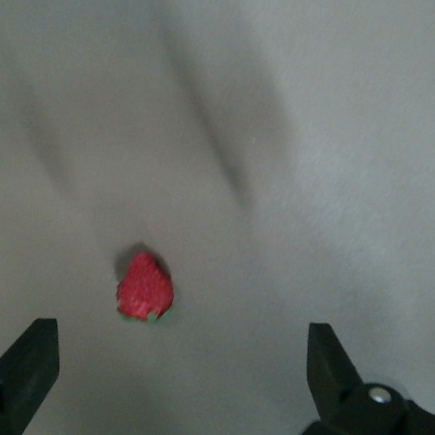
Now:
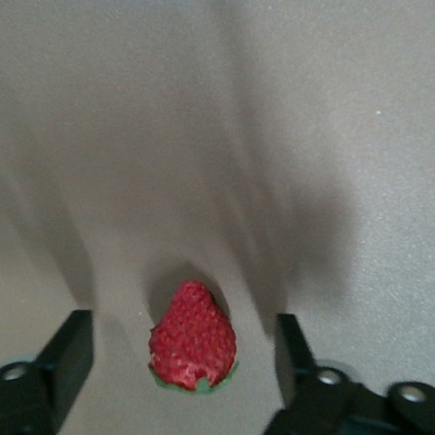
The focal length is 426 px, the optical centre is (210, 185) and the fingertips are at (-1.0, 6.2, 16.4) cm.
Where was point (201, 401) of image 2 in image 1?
[152, 328]
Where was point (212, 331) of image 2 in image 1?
[156, 283]
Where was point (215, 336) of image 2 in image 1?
[158, 286]
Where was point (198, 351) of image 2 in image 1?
[148, 296]
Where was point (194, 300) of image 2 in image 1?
[144, 265]
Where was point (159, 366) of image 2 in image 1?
[123, 307]
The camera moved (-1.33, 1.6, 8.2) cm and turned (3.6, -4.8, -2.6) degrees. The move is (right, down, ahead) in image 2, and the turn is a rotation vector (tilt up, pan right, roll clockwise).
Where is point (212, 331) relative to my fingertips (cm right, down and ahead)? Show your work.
Match in image 1: (156, 283)
Lens distortion: small
Corrected for the turn = (156, 283) rotated by (-3.6, 4.8, 2.6) degrees = (186, 309)
Shift in x = 186 - 212 = -26 px
Pixels from centre = 186 - 210 = -24 px
Depth = (focal length * move right - pixels from centre * move ahead) / shift = (426 * (-1.33) - (-24) * 8.2) / (-26) = (-566.58 - (-196.8)) / (-26) = -369.78 / (-26) = 14.2 cm
Right of the camera = (x - centre x) * depth / focal length = (212 - 210) * 14.2 / 426 = 0.1 cm
Down from the camera = (y - centre y) * depth / focal length = (331 - 185) * 14.2 / 426 = 4.9 cm
Offset = (right, down, depth) - fingertips = (0.1, 4.9, 14.2) - (-1.0, 6.2, 16.4) = (1.1, -1.3, -2.2) cm
Between the fingers? maybe
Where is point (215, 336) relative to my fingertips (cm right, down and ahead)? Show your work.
Match in image 1: (158, 286)
Lens distortion: small
Corrected for the turn = (158, 286) rotated by (-3.6, 4.8, 2.6) degrees = (188, 312)
Shift in x = 188 - 215 = -27 px
Pixels from centre = 188 - 210 = -22 px
Depth = (focal length * move right - pixels from centre * move ahead) / shift = (426 * (-1.33) - (-22) * 8.2) / (-27) = (-566.58 - (-180.4)) / (-27) = -386.18 / (-27) = 14.3 cm
Right of the camera = (x - centre x) * depth / focal length = (215 - 210) * 14.3 / 426 = 0.2 cm
Down from the camera = (y - centre y) * depth / focal length = (336 - 185) * 14.3 / 426 = 5.1 cm
Offset = (right, down, depth) - fingertips = (0.2, 5.1, 14.3) - (-1.0, 6.2, 16.4) = (1.2, -1.1, -2.1) cm
Between the fingers? maybe
